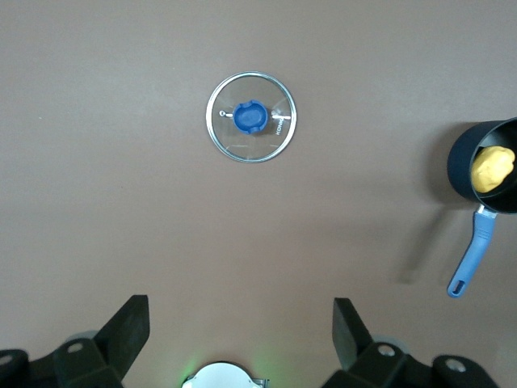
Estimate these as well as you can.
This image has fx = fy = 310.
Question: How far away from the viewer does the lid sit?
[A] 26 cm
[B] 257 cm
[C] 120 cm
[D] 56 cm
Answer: D

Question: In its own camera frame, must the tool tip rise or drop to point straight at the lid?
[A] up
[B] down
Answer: A

